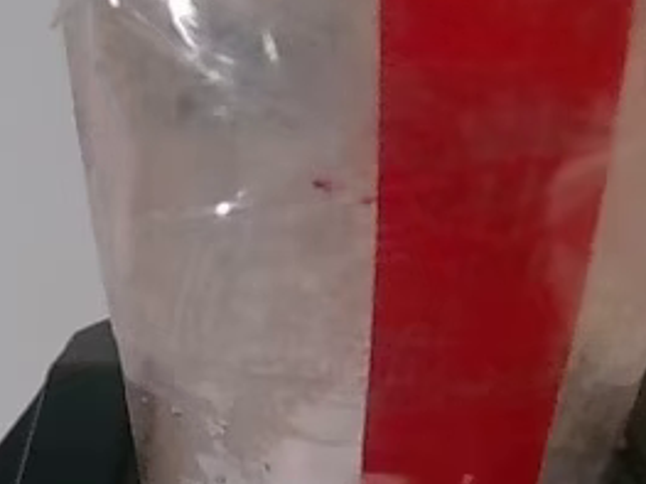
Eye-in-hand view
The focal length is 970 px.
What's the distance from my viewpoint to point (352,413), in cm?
6.8
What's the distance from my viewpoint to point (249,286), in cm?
6.6
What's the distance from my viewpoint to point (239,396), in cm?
6.9
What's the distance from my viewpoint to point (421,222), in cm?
6.2
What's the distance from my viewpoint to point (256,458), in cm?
7.1
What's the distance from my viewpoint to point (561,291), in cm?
6.4
